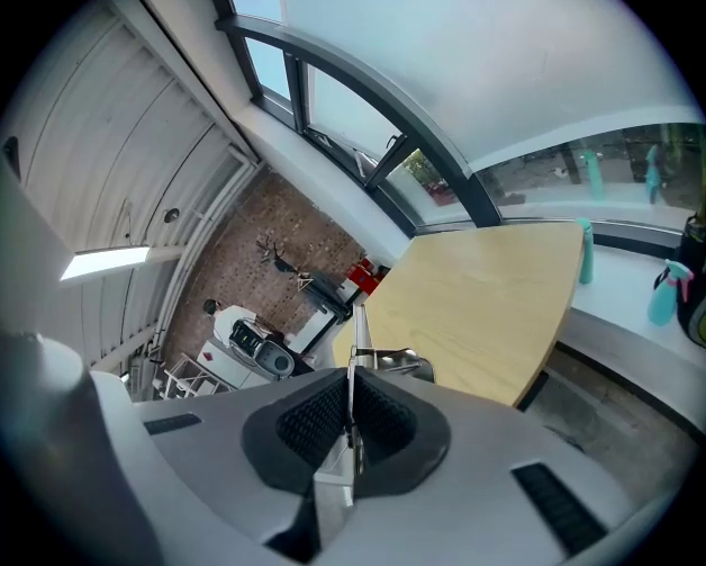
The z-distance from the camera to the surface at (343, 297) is 2.77 metres.
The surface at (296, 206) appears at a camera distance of 2.54 metres.
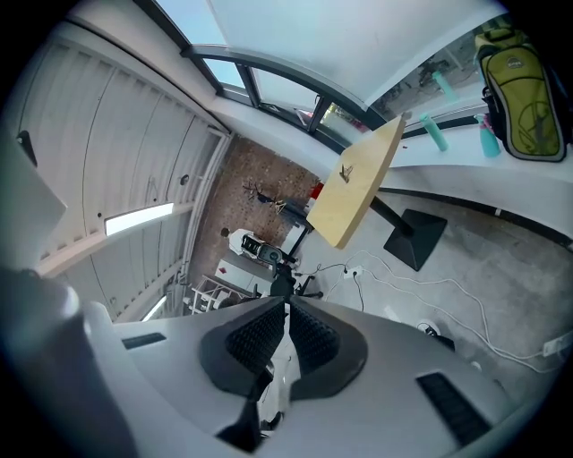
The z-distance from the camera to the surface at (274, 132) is 1.72 metres.
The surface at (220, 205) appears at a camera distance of 3.18 metres.
